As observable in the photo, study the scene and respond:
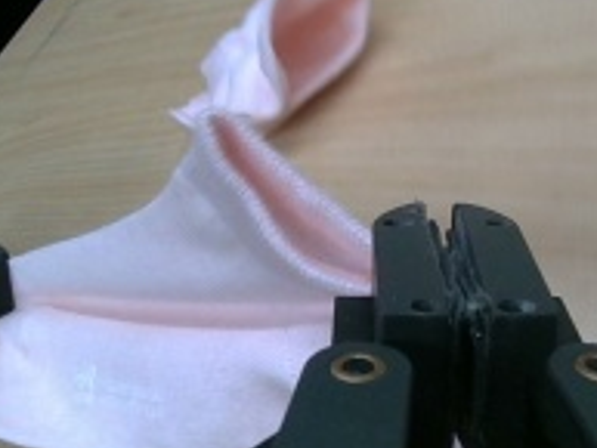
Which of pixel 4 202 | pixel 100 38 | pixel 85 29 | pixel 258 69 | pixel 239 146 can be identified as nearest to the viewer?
pixel 239 146

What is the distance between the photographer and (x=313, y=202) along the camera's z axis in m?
0.18

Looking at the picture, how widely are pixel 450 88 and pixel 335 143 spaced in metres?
0.05

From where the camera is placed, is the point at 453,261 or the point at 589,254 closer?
the point at 453,261

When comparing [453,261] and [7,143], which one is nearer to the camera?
[453,261]

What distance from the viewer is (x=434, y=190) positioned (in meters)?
0.21

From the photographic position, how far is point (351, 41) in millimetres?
265

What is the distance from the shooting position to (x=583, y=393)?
0.06 m

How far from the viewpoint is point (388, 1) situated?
0.29 metres

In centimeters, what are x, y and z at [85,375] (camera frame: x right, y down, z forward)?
(-6.6, 4.8, 22.1)

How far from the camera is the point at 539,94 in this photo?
20.3 cm

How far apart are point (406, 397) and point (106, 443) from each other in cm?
16.0

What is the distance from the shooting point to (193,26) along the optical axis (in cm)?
39.0

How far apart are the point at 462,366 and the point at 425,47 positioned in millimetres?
192

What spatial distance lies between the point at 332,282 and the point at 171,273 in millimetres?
54

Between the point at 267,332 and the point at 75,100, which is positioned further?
the point at 75,100

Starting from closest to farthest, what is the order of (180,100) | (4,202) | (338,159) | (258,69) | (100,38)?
(338,159), (258,69), (180,100), (4,202), (100,38)

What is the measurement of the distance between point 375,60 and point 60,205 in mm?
183

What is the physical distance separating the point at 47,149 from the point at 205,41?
115 millimetres

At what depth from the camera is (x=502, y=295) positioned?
79 mm

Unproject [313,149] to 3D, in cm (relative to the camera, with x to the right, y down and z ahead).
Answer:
(0.7, -2.8, 25.6)

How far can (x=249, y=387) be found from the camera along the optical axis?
0.19m

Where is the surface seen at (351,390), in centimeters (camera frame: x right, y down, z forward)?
(0.5, 1.7, 6.8)
